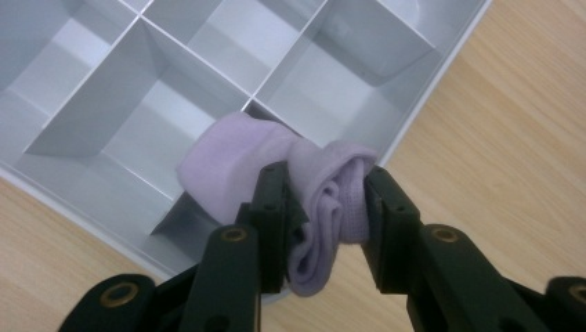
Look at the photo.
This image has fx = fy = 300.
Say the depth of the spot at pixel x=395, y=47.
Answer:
approx. 17.3 cm
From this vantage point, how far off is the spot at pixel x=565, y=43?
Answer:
approx. 23.7 cm
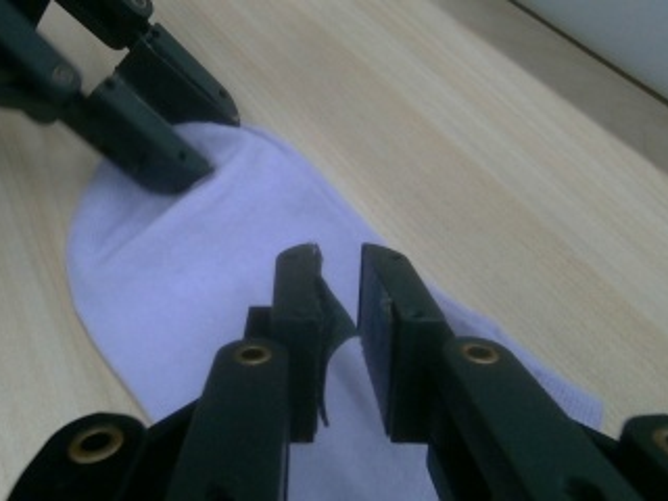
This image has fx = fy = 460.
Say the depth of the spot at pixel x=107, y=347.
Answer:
approx. 12.9 cm
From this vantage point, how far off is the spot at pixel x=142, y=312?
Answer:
approx. 13.5 cm
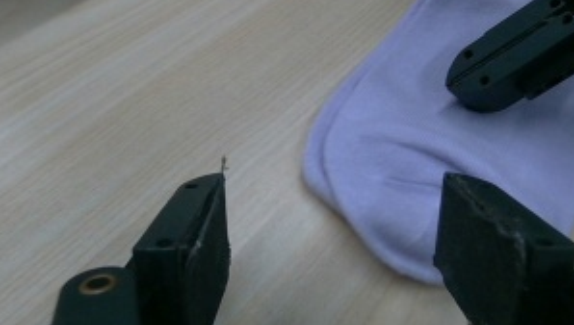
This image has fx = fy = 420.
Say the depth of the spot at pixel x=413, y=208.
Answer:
approx. 11.3 cm
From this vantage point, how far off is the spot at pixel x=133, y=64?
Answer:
approx. 15.8 cm
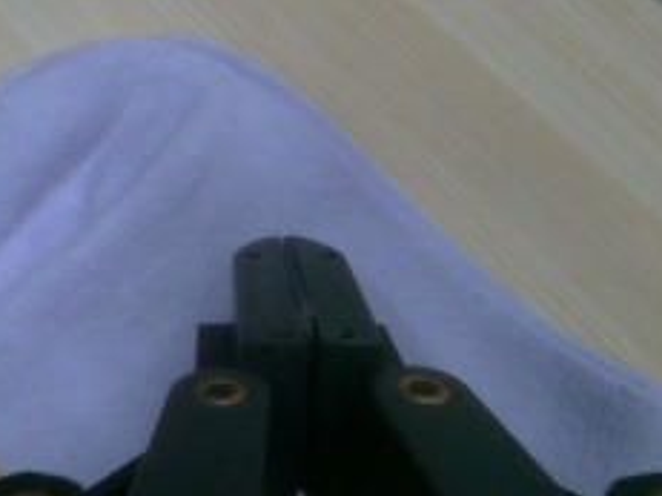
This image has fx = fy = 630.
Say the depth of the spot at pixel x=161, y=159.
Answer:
approx. 11.1 cm
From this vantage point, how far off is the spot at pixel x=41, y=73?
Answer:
approx. 12.3 cm
